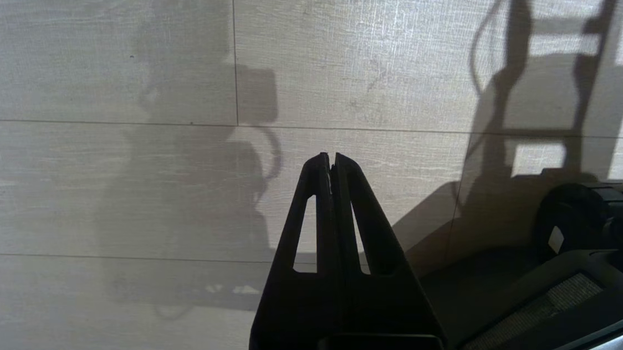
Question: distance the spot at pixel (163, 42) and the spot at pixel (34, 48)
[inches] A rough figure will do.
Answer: approx. 6 in

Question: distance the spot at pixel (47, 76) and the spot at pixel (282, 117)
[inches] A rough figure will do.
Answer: approx. 11 in

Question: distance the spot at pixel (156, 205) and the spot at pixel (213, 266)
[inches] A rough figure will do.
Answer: approx. 5 in

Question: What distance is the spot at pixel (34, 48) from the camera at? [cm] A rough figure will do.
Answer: approx. 40 cm

